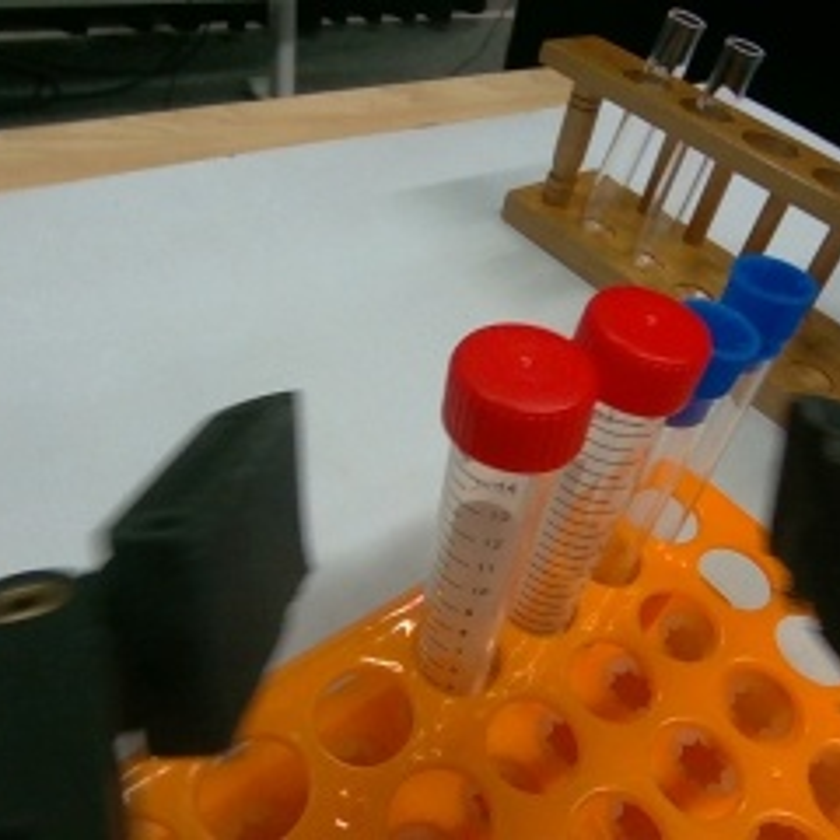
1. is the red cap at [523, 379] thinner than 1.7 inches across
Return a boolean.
True
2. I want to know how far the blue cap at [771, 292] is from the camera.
5.6 inches.
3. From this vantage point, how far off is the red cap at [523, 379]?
3.9 inches.
